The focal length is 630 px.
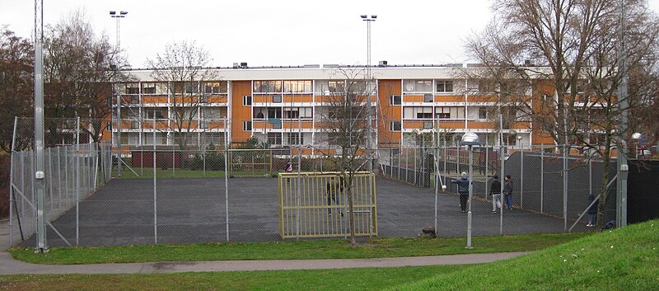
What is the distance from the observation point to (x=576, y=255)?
827cm

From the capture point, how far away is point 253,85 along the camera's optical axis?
6281 centimetres

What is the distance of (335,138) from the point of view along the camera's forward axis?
33.1 metres

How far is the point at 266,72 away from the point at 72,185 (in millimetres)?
37051

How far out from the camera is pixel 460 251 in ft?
50.8

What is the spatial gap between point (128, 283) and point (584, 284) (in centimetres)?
828

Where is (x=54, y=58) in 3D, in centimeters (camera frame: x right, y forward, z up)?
(-1553, 3559, 494)

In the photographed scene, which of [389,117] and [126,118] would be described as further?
[389,117]

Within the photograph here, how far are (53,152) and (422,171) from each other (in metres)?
19.6

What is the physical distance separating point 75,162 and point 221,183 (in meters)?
11.6

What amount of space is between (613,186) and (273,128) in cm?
4415

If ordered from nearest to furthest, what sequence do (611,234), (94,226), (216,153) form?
(611,234) → (94,226) → (216,153)

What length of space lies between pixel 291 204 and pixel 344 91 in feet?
101

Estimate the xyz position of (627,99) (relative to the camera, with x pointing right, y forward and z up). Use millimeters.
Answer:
(8174, 17281, 1266)

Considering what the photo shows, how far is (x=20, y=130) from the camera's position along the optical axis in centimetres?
2902

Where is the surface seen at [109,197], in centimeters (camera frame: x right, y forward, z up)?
(-1028, 2938, -242)

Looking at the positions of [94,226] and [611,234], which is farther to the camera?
[94,226]

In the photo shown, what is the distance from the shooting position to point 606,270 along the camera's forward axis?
23.9ft

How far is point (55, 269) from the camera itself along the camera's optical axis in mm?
13773

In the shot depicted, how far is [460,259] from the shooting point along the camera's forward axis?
14523mm

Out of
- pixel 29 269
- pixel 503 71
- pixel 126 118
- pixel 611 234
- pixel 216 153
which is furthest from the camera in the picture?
pixel 126 118

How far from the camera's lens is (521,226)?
65.3 feet

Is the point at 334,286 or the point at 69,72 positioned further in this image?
the point at 69,72
